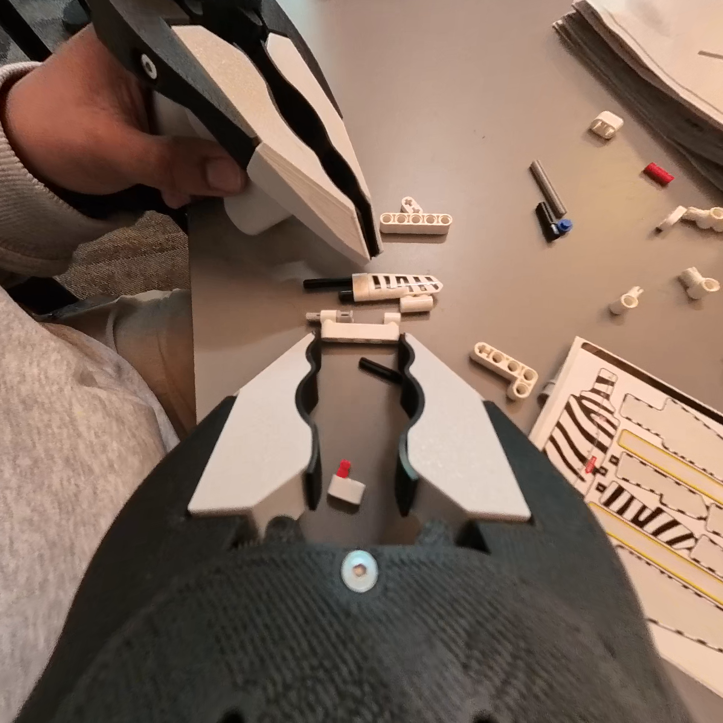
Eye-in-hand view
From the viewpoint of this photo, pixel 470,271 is 16.7 cm away.
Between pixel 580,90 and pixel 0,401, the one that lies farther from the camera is pixel 580,90.
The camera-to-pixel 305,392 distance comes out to 10.0 cm.
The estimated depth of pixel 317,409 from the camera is 15.0 cm.
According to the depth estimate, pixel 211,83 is 10.3 cm from the camera.
